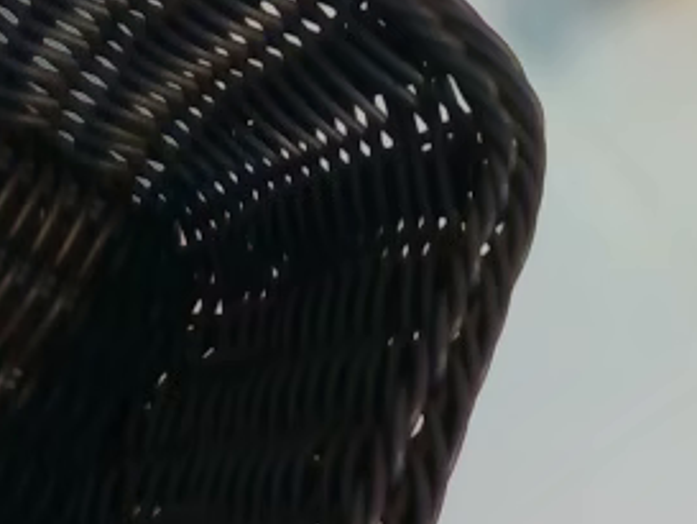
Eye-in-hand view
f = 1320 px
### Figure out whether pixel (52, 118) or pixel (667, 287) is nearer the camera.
Between pixel (667, 287) and pixel (52, 118), the one that comes first in depth is pixel (52, 118).

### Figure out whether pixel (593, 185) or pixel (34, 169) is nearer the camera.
Between pixel (34, 169) and pixel (593, 185), the one that comes first in depth is pixel (34, 169).

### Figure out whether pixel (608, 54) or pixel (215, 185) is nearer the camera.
Between pixel (215, 185) and pixel (608, 54), the one that comes first in depth is pixel (215, 185).

